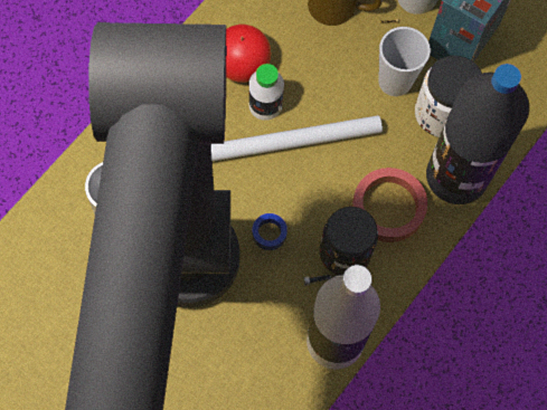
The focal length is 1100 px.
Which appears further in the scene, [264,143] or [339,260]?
[264,143]

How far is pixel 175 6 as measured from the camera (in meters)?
2.377

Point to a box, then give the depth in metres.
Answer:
[473, 7], 1.478 metres

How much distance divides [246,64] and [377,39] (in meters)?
0.216

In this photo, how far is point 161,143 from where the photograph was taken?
3.056ft

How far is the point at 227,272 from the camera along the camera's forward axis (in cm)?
137.0

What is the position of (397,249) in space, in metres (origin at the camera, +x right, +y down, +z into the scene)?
(0.170, 0.061, 1.515)

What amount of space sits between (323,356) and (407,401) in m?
0.739

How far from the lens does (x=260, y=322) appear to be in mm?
1475

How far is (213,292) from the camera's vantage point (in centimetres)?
145.2

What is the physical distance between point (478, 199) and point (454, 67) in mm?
190

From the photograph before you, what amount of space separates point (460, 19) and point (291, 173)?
0.311 metres

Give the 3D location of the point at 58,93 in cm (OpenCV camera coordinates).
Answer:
(-45.2, -23.5, 229.9)

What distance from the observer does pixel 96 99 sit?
935mm

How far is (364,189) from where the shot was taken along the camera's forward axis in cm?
151.8

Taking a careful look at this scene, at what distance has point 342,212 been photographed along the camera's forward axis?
4.687ft

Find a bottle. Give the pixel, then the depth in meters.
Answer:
(342, 318), 1.258 meters
